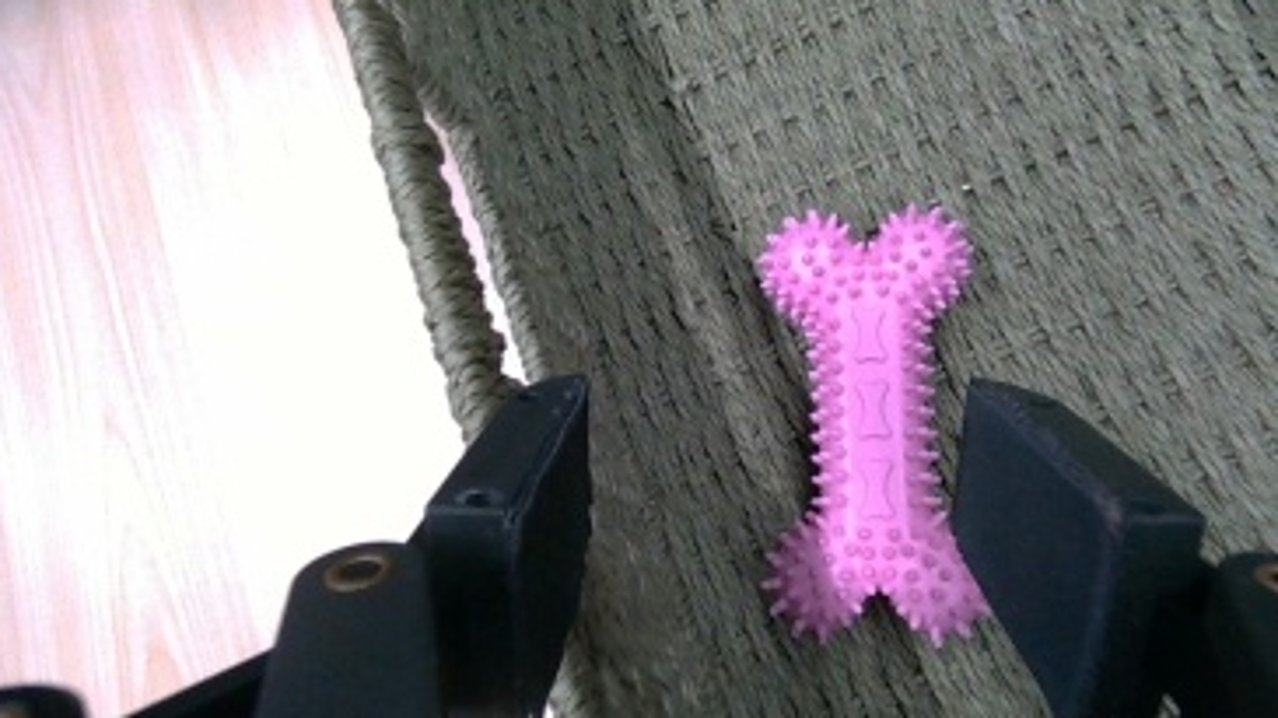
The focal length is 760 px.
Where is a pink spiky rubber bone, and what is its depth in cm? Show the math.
Pixel: (863, 292)
Edge pixels: (858, 242), (875, 592)
Apparent size = sqrt((875 - 858)**2 + (592 - 242)**2) = 350 px
Physical size ~ 9.5 cm
Depth = focal length * physical size / apparent size = 760 * 9.5 / 350 = 20.6 cm
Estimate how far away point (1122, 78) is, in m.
0.235
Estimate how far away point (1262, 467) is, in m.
0.211
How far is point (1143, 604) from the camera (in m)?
0.070
